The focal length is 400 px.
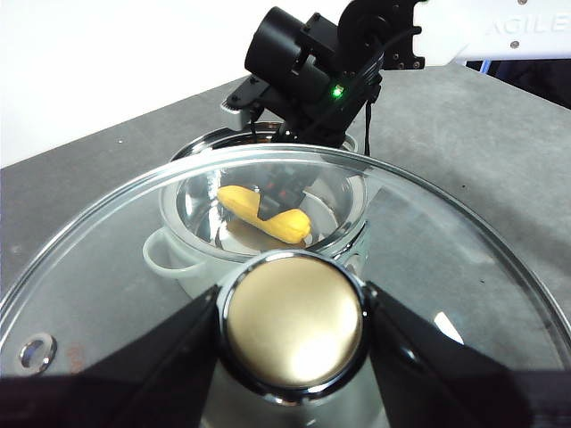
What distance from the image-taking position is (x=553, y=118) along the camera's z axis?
799 millimetres

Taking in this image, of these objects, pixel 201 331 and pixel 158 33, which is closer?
pixel 201 331

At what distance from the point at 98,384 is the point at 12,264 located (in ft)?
1.975

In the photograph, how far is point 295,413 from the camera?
0.125m

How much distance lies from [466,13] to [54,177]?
0.647 m

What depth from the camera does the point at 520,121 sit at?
79.2 cm

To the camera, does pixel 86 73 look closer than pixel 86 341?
No

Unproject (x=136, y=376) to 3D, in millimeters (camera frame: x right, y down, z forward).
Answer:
(-29, 30, 76)

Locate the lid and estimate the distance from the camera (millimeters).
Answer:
[463, 259], 193 millimeters

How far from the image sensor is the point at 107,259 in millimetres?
191

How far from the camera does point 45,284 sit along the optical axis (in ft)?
0.576

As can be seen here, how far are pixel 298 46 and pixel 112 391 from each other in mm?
333

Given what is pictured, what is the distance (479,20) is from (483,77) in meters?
0.687

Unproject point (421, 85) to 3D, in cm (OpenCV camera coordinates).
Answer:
(28.4, -28.5, 89.3)

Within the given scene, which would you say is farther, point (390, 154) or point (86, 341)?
point (390, 154)

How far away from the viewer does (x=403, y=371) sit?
0.092 meters

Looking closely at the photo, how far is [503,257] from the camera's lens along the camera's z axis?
0.185 meters

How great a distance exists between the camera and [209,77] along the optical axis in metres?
0.867
